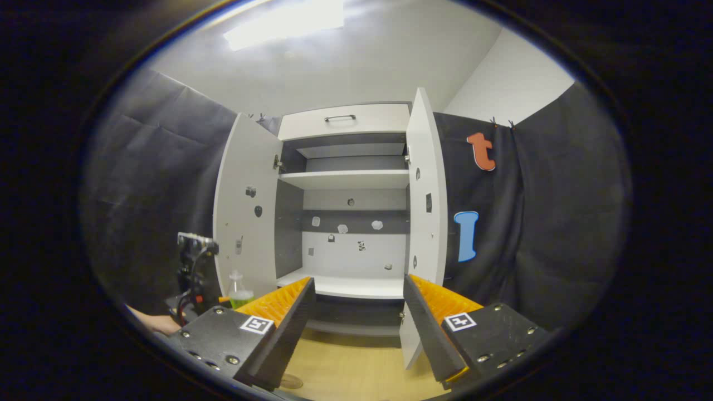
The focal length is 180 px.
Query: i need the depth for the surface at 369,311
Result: 66cm
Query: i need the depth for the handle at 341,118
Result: 60cm
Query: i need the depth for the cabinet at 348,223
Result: 84cm
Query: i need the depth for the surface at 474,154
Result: 87cm
